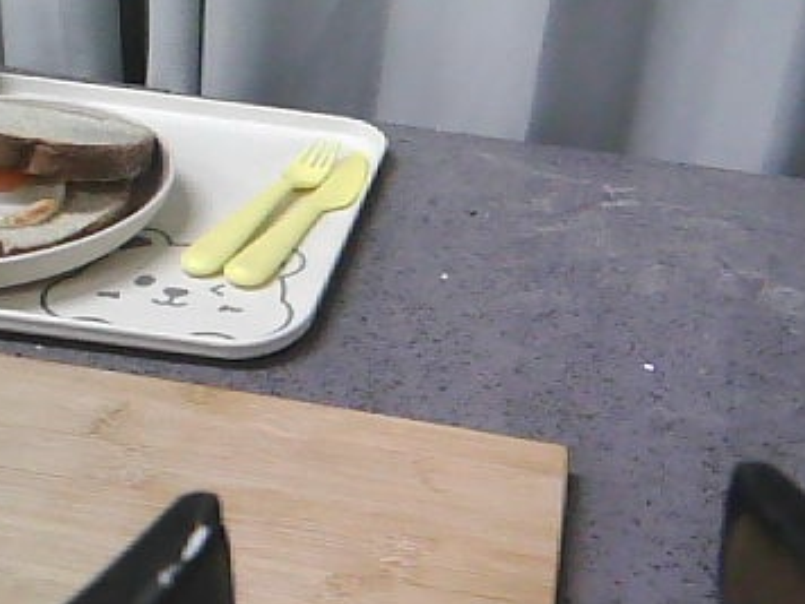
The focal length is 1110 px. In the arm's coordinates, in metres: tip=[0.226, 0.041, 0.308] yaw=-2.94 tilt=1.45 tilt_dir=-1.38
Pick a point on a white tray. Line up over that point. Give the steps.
White tray: at (132, 299)
Where the gripper would land: below the image
Offset right in the image ≈ -0.150 m
Offset up in the image ≈ 0.363 m
Image right, in the arm's axes = (cos(yaw), sin(yaw)) = (cos(-2.94), sin(-2.94)) = (-0.980, -0.200)
Image up, in the arm's axes = (-sin(yaw), cos(yaw)) = (0.200, -0.980)
Move = offset right × image right + offset up × image up = -0.150 × (-0.980, -0.200) + 0.363 × (0.200, -0.980) = (0.220, -0.326) m
Goal = tip + move = (0.226, 0.041) + (0.220, -0.326) = (0.446, -0.285) m
Length of the move = √(0.220² + (-0.326)²) = 0.393 m
Lined up before the move (within 0.02 m)? 0.393 ≥ 0.02, so no
